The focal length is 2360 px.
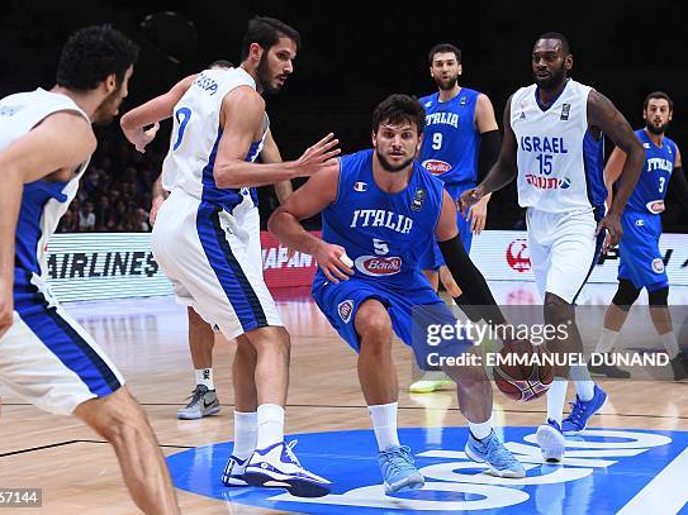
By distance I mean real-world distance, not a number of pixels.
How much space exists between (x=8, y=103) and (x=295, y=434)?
5551 mm

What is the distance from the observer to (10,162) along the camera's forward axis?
650cm

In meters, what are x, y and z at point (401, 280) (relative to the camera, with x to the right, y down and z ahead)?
(0.25, 0.10, 10.36)

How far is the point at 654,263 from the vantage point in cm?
1774

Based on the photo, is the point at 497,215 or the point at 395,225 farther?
the point at 497,215

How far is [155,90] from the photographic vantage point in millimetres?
45403

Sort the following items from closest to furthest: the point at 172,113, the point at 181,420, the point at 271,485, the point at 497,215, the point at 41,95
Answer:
the point at 41,95 < the point at 271,485 < the point at 172,113 < the point at 181,420 < the point at 497,215

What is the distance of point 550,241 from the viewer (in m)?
12.4

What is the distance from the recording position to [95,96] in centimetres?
723

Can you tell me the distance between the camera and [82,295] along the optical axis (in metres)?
29.4

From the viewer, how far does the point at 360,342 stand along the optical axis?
390 inches

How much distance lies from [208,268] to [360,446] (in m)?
2.24

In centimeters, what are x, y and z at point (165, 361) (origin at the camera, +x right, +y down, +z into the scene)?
(-142, 83, 1880)

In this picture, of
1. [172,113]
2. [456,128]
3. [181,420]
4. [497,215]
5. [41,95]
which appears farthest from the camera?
[497,215]

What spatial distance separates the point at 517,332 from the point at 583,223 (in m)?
1.10

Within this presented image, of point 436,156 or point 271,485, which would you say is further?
point 436,156

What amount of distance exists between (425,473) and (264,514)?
5.23ft

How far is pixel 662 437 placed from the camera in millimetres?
12197

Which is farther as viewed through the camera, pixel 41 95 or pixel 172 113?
pixel 172 113

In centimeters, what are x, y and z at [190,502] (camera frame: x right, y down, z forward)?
(-61, 98, 941)

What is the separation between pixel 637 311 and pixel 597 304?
1430 millimetres

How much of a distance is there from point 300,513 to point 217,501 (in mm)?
520

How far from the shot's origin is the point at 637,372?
57.1 feet
